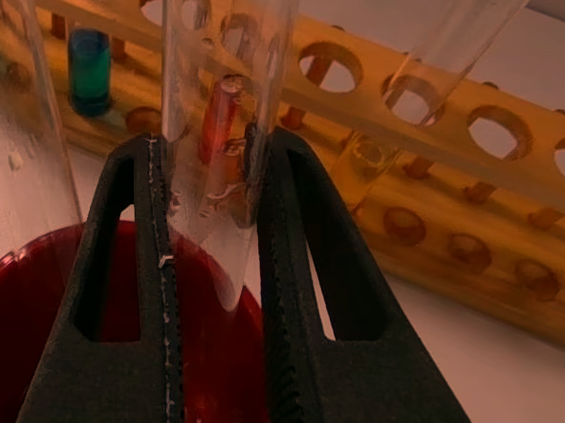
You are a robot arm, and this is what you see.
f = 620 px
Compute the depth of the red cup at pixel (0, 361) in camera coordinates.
Approx. 15.7 centimetres
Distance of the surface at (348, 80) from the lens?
Approx. 33.4 centimetres
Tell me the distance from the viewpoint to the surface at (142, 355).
Approx. 9.0 centimetres
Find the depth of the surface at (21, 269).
Approx. 14.8 centimetres
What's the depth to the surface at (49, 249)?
Approx. 15.1 centimetres
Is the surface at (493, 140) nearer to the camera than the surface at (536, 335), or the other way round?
The surface at (536, 335)
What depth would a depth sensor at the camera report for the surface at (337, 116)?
Approx. 21.1 centimetres
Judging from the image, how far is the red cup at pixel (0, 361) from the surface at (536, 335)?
Approx. 22.5 centimetres
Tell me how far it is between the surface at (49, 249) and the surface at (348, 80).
Approx. 22.0 centimetres
